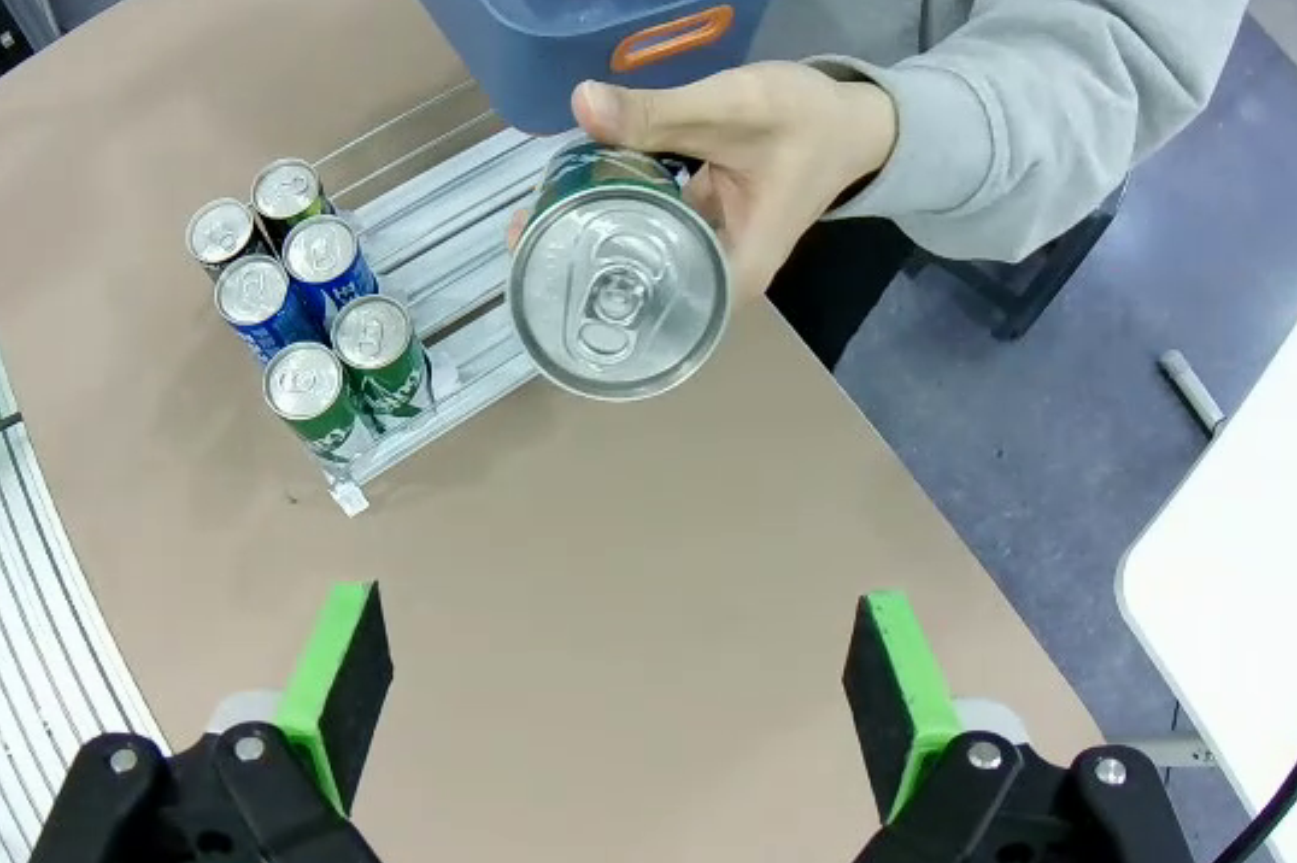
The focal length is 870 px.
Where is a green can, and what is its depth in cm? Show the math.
Position in the image: (377, 343)
Endpoints: (353, 373), (419, 342)
Apparent size = sqrt((419 - 353)^2 + (373 - 342)^2) = 73 px
Real size ≈ 4.7 cm
Distance from the camera = focal length * real size / apparent size = 870 * 4.7 / 73 = 56.0 cm
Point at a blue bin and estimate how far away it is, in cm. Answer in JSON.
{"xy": [533, 37], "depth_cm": 42.2}
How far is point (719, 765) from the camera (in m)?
0.58
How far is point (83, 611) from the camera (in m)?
0.71
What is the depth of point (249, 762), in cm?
9.2
